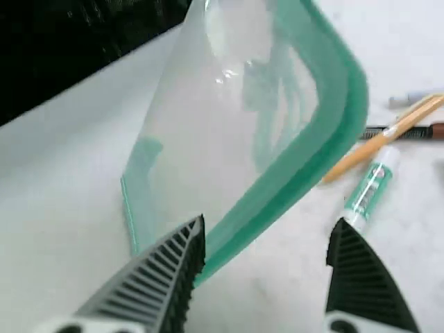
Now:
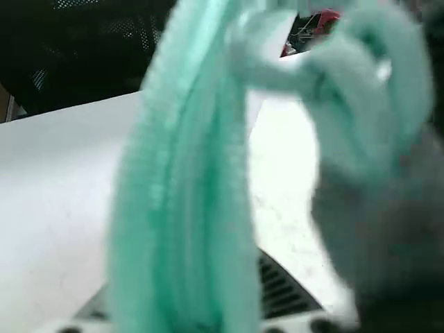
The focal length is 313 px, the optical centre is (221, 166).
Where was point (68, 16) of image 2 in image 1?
out of view
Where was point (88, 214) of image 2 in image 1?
[71, 218]
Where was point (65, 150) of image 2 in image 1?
[32, 164]
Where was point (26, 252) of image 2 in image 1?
[23, 268]
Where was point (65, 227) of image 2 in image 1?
[53, 236]
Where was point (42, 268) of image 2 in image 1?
[43, 279]
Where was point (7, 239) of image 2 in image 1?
[4, 262]
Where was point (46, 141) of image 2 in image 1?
[12, 160]
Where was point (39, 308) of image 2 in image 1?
[50, 314]
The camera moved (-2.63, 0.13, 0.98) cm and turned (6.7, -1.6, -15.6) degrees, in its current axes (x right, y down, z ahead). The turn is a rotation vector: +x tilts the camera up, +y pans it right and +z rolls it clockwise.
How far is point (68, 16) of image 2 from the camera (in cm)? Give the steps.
Same point in image 1: out of view, so can't triangulate
Estimated depth ~ 40.8 cm
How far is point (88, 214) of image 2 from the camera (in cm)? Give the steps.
Same point in image 1: (71, 218)
Lens distortion: small
Without the rotation = (71, 218) rotated by (-6.7, 1.6, 15.6) degrees = (65, 213)
Shift in x = 65 - 88 = -23 px
Pixels from centre = 65 - 221 = -156 px
Depth = (focal length * move right - pixels from centre * move ahead) / shift = (313 * (-2.63) - (-156) * 0.98) / (-23) = (-823.19 - (-152.88)) / (-23) = -670.31 / (-23) = 29.1 cm
